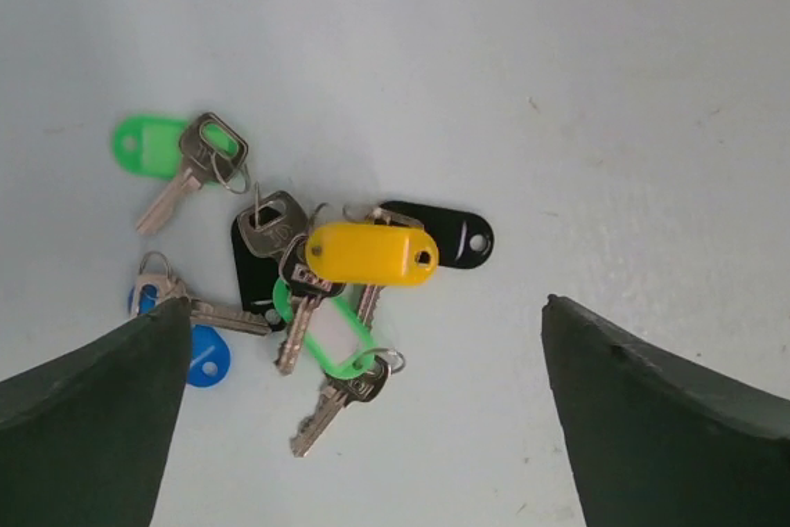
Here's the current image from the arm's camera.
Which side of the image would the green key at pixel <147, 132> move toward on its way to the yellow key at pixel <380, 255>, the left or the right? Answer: right
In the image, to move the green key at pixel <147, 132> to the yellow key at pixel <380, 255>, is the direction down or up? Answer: down
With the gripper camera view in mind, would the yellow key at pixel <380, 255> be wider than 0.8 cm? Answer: yes
